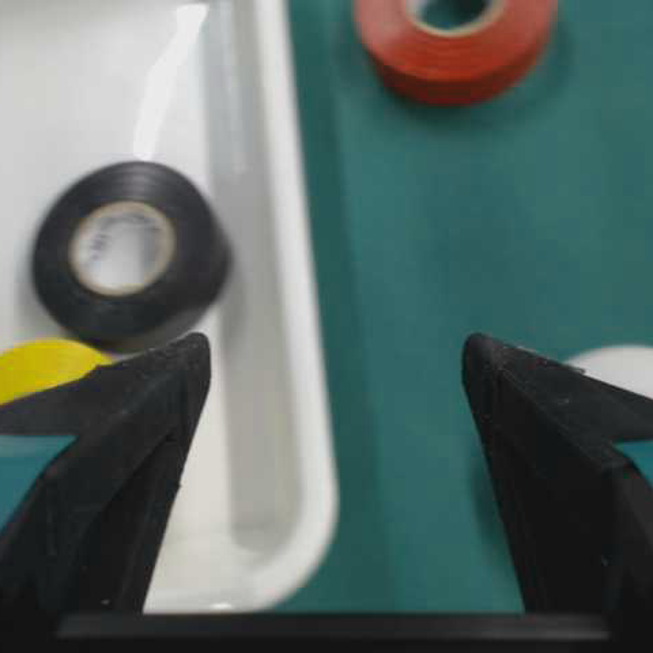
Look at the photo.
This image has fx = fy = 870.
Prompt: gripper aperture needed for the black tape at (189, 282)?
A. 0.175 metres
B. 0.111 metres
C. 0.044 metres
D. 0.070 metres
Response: D

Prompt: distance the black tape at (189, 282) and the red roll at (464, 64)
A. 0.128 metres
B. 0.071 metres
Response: A

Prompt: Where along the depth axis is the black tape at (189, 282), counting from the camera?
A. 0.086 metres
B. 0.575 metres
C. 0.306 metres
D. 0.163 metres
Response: C

